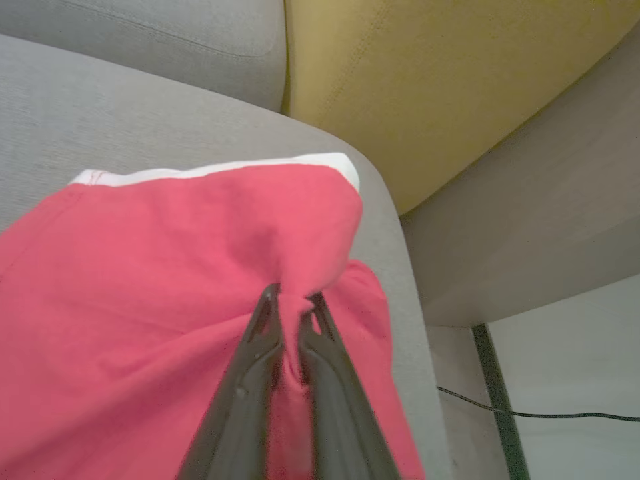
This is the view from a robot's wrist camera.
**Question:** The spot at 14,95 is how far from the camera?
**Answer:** 22.8 cm

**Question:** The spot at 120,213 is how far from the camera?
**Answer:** 18.6 cm

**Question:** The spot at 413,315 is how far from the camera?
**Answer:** 31.7 cm

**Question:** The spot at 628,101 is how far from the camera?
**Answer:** 42.2 cm

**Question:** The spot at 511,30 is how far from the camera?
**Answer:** 37.9 cm

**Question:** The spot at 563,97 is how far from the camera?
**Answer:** 48.4 cm

